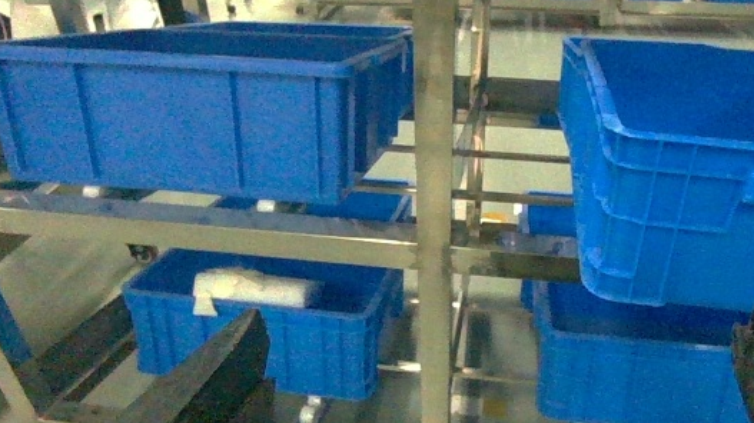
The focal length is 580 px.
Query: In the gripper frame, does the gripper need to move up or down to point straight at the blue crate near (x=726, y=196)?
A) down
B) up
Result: A
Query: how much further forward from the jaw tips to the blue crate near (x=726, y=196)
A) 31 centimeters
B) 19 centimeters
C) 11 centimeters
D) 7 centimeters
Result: A
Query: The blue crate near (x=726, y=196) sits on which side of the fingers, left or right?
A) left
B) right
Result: B
